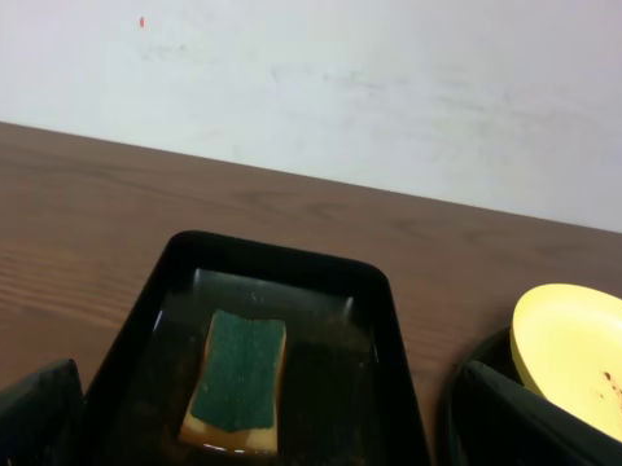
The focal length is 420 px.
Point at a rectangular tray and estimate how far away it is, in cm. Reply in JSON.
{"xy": [347, 412], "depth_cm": 28.1}
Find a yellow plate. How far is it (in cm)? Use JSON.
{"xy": [595, 348], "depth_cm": 35.2}
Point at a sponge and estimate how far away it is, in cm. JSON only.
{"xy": [230, 422], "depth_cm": 25.0}
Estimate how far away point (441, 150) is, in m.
0.583
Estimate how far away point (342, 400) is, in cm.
28.8
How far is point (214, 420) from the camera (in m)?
0.250
